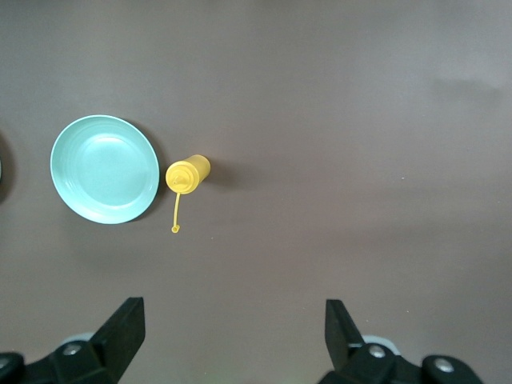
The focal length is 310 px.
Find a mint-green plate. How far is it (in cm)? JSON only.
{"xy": [104, 163], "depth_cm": 57.6}
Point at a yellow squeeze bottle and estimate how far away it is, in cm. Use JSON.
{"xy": [186, 174], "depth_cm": 43.0}
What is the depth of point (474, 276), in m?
0.62
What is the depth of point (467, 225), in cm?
59.8
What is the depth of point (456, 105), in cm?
55.2
